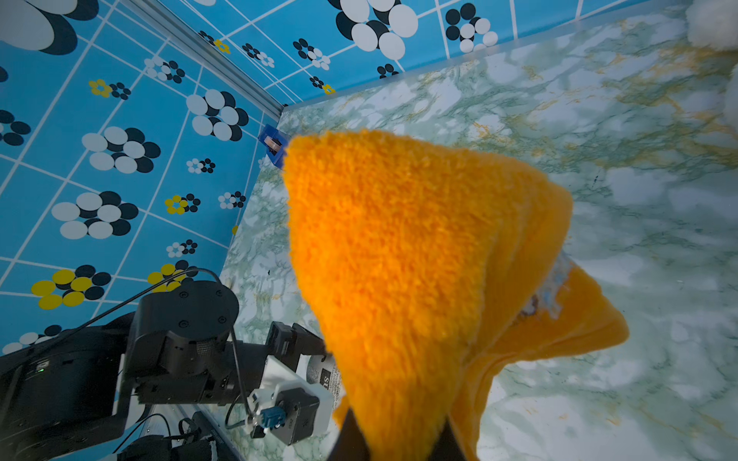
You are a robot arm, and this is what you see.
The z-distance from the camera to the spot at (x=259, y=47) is 61.6 centimetres.
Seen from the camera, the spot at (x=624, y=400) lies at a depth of 22.9 centimetres.
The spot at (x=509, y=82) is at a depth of 38.6 centimetres.
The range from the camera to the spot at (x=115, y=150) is 55.6 centimetres.
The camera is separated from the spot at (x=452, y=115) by 42.2 centimetres.
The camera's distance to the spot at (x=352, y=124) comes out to 56.1 centimetres.
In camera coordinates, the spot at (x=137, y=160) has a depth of 58.6 centimetres.
